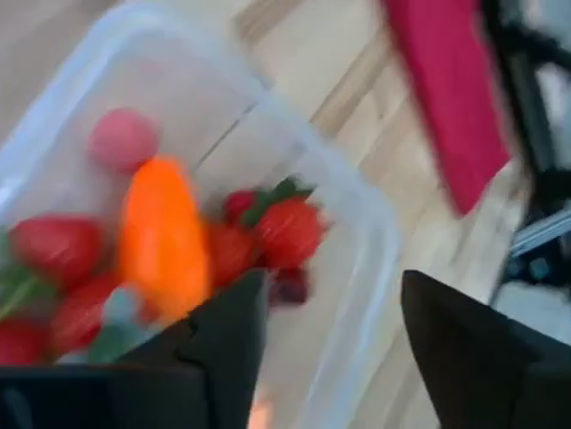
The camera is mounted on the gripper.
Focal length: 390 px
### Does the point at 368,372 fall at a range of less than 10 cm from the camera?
No

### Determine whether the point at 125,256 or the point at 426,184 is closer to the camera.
The point at 125,256

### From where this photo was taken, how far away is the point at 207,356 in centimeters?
6.0 cm

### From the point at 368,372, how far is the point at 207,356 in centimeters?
28.3 cm

